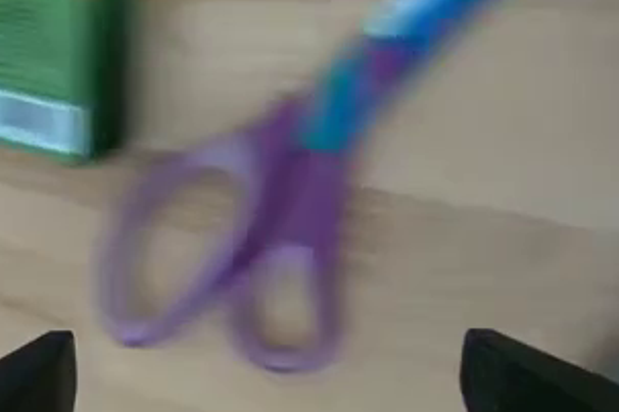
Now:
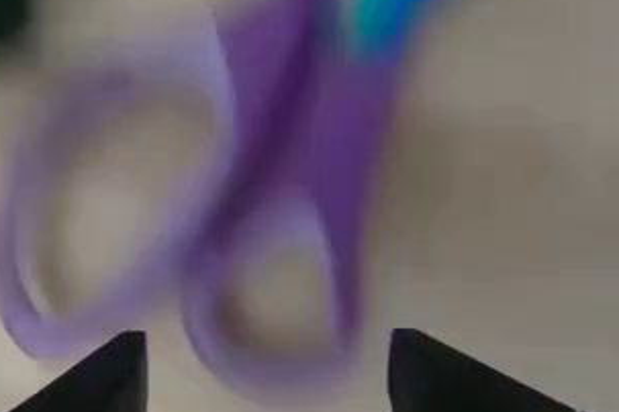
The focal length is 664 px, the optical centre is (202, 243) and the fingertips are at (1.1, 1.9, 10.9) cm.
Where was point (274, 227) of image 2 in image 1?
[277, 258]
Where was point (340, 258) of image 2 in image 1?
[324, 280]
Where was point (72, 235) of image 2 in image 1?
[153, 264]
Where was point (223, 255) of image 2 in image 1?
[249, 276]
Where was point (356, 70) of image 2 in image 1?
[324, 160]
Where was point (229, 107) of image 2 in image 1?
[250, 180]
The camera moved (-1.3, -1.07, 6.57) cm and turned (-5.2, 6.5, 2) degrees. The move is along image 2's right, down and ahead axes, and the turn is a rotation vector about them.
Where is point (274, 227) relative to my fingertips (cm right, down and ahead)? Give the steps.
Same point in image 1: (277, 258)
Lens distortion: small
With the camera's turn undone = (277, 258) rotated by (5.2, -6.5, -2) degrees = (201, 196)
Parallax in x = 201 - 274 = -73 px
Pixels from centre = 201 - 202 = -1 px
Depth = (focal length * move right - pixels from centre * move ahead) / parallax = (664 * (-1.3) - (-1) * 6.57) / (-73) = (-863.2 - (-6.57)) / (-73) = -856.63 / (-73) = 11.7 cm
Right of the camera = (x - centre x) * depth / focal length = (274 - 202) * 11.7 / 664 = 1.3 cm
Down from the camera = (y - centre y) * depth / focal length = (227 - 243) * 11.7 / 664 = -0.3 cm
Offset = (right, down, depth) - fingertips = (1.3, -0.3, 11.7) - (1.1, 1.9, 10.9) = (0.2, -2.2, 0.8) cm
Is that point where the fingertips would close? maybe
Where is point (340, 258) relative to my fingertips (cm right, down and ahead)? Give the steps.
Same point in image 1: (324, 280)
Lens distortion: small
With the camera's turn undone = (324, 280) rotated by (5.2, -6.5, -2) degrees = (247, 217)
Parallax in x = 247 - 340 = -93 px
Pixels from centre = 247 - 202 = 45 px
Depth = (focal length * move right - pixels from centre * move ahead) / parallax = (664 * (-1.3) - 45 * 6.57) / (-93) = (-863.2 - 295.65) / (-93) = -1158.85 / (-93) = 12.5 cm
Right of the camera = (x - centre x) * depth / focal length = (340 - 202) * 12.5 / 664 = 2.6 cm
Down from the camera = (y - centre y) * depth / focal length = (258 - 243) * 12.5 / 664 = 0.3 cm
Offset = (right, down, depth) - fingertips = (2.6, 0.3, 12.5) - (1.1, 1.9, 10.9) = (1.5, -1.6, 1.6) cm
Is that point where the fingertips would close? no
